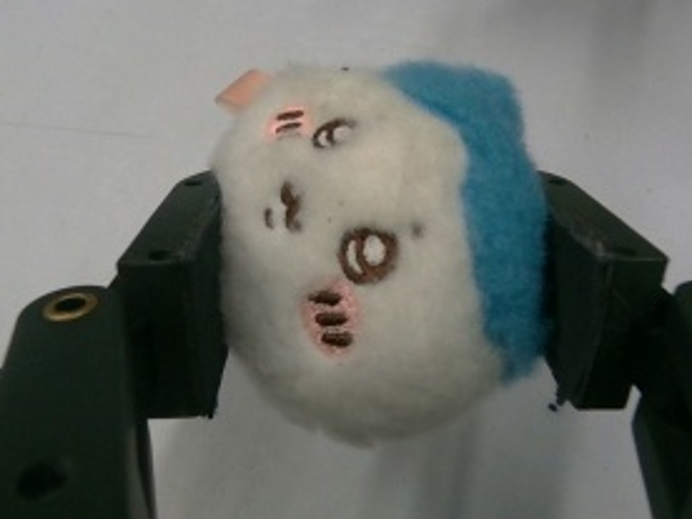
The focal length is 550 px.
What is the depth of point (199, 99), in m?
0.210
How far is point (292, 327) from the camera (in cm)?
7.8
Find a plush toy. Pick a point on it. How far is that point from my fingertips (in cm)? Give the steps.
Where the fingertips would meet: at (365, 222), depth: about 10.8 cm
Plush toy: at (379, 272), depth: about 7.5 cm
Ahead = object depth - fingertip depth = 7.5 - 10.8 = -3.3 cm
Right of the fingertips: about 0.1 cm
Down from the fingertips: about 0.8 cm
Distance = sqrt(ahead^2 + right^2 + down^2) = sqrt((-3.3)^2 + 0.1^2 + 0.8^2) = 3.4 cm
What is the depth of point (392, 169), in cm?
7.6
